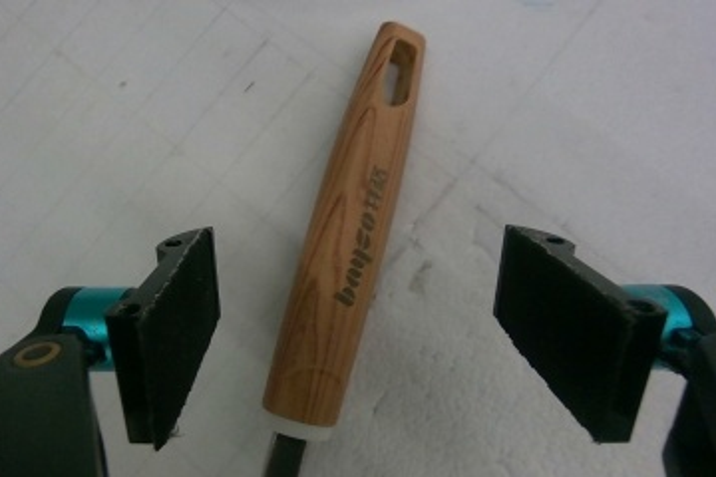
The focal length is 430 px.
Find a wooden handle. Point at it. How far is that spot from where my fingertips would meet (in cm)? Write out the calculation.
Where the fingertips would meet: at (345, 271), depth ≈ 11.2 cm
Wooden handle: at (360, 185), depth ≈ 11.8 cm
Forward = object depth − fingertip depth = 11.8 − 11.2 = 0.6 cm
Right of the fingertips ≈ 0.5 cm
Down from the fingertips ≈ -2.3 cm
Distance = √(forward² + right² + down²) = √(0.6² + 0.5² + (-2.3)²) = 2.4 cm
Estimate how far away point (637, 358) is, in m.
0.065
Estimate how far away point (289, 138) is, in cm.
14.0
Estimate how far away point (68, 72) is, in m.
0.146
